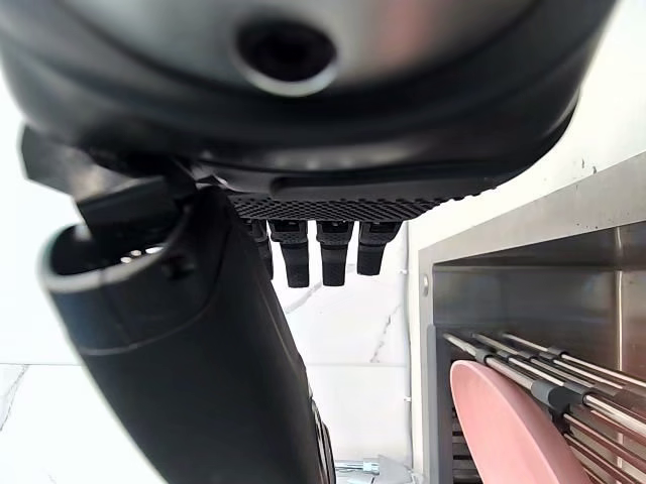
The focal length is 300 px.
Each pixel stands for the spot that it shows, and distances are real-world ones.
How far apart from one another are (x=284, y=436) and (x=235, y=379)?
23 mm

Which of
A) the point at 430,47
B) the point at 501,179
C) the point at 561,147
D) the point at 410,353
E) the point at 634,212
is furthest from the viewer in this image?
the point at 410,353

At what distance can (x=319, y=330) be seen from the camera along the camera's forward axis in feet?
1.821

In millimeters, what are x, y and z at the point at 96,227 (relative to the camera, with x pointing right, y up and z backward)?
(-39, 5, -53)

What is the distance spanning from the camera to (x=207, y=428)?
0.202ft

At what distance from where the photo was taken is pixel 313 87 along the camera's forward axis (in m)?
0.047

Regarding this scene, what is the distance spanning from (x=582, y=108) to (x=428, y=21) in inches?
7.44

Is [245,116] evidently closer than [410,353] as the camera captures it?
Yes

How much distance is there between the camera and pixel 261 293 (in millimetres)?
67

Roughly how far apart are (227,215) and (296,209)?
3.1 centimetres

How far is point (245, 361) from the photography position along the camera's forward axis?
2.44 inches

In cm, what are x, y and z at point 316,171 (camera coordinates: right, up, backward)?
(-0.1, 1.6, -5.9)

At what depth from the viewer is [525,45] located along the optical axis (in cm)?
4.5

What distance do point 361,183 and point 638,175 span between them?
0.118 m

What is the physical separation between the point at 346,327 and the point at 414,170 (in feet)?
1.676

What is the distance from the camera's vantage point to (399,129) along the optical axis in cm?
5.2

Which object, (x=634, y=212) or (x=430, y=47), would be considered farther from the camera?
(x=634, y=212)

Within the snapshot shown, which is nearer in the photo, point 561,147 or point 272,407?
point 272,407

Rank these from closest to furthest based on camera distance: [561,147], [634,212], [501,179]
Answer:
1. [501,179]
2. [634,212]
3. [561,147]

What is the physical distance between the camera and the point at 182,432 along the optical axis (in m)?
0.060

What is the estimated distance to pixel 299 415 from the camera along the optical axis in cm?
7.7

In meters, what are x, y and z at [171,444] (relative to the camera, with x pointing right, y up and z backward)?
(-0.030, -0.038, -0.061)

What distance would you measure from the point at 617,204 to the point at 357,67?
0.133 m
